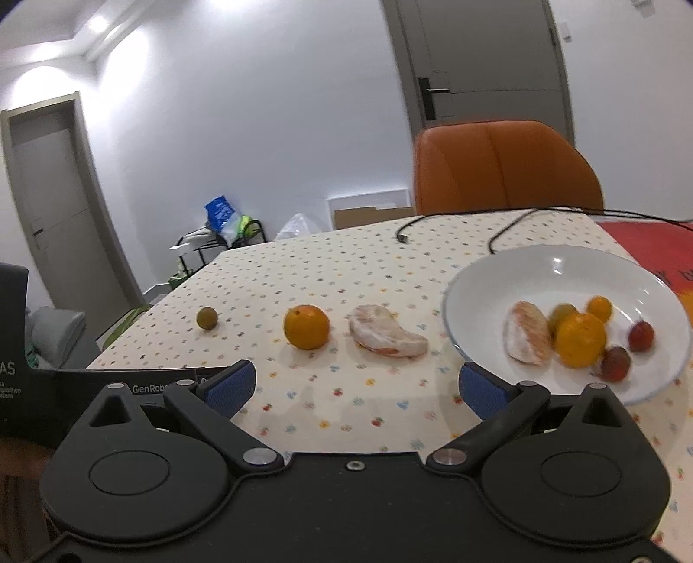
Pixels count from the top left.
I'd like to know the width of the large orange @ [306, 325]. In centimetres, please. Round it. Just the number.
4
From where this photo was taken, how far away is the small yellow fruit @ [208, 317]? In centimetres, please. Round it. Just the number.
35
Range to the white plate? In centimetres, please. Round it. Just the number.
27
